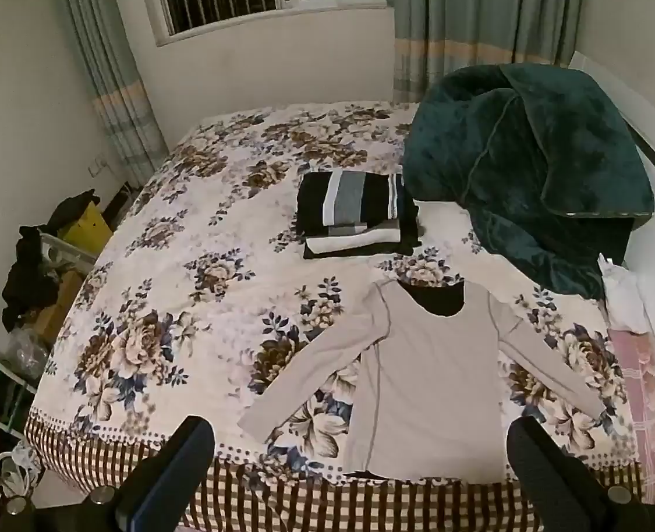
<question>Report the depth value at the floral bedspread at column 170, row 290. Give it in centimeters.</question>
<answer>95.7 cm</answer>
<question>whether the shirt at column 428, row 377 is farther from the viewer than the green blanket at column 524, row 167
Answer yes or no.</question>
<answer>No</answer>
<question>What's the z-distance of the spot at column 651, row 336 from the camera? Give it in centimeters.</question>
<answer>66.5 cm</answer>
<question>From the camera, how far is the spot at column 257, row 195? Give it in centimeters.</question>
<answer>119.0 cm</answer>
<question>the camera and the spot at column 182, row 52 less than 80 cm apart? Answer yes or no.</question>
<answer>No</answer>
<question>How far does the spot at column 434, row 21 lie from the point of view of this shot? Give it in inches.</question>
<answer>50.3 in</answer>
